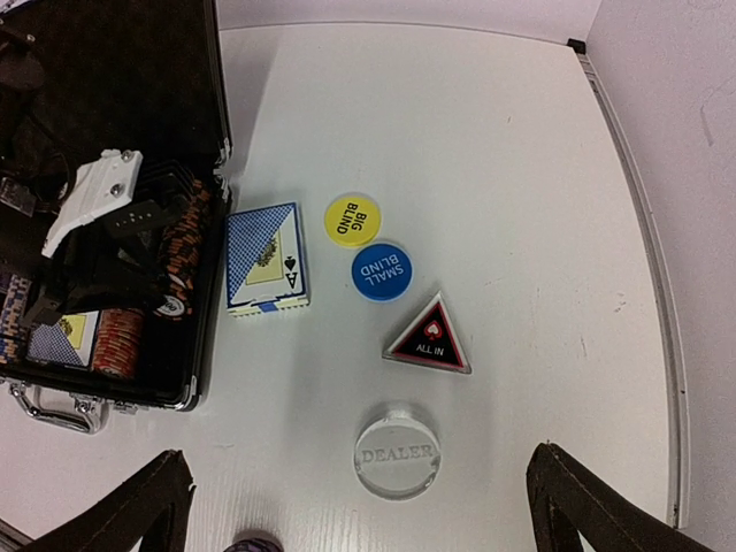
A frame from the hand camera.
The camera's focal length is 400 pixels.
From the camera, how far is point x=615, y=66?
Approximately 41.7 cm
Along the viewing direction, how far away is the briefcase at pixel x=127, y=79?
Approximately 29.5 cm
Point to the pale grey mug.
I'd need a view that shows the pale grey mug, and this one doesn't.
